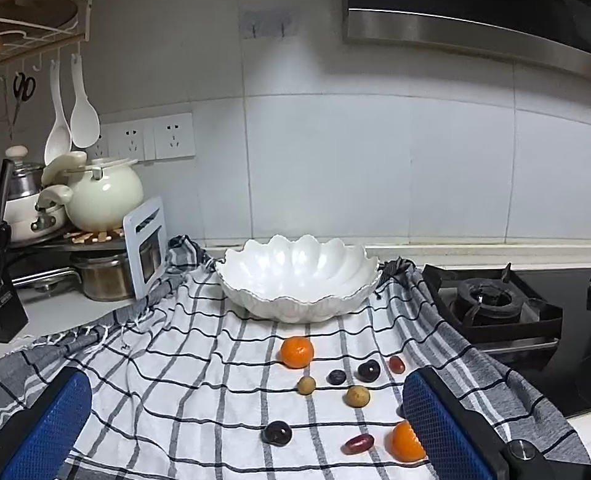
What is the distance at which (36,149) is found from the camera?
2.113 ft

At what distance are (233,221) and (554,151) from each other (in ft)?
2.56

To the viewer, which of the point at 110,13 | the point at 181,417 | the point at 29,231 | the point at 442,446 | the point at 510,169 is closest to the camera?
the point at 442,446

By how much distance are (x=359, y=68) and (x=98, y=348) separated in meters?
0.69

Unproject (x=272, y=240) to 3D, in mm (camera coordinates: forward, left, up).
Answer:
(764, 46, -2)

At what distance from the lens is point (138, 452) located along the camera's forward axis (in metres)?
0.32

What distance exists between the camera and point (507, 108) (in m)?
0.71

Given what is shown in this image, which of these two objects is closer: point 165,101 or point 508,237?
point 165,101

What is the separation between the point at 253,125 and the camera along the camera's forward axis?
72.8 centimetres

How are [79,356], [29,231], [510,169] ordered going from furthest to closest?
[510,169], [29,231], [79,356]

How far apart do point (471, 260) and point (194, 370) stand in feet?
2.12

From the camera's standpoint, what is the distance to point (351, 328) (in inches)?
22.34

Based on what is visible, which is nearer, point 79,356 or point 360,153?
point 79,356

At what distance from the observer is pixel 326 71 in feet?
2.27

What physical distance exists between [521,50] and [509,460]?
772 mm

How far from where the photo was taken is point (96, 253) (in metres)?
0.61

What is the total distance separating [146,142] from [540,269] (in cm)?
92.9

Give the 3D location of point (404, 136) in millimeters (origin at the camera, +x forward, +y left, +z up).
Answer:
(734, -227, 212)

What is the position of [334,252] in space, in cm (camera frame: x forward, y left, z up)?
(75.5, -7.8, -2.4)

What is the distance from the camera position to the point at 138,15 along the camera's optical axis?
642 mm

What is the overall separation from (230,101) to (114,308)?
458mm

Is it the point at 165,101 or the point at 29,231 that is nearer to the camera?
the point at 29,231

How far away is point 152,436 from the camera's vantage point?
1.140 ft
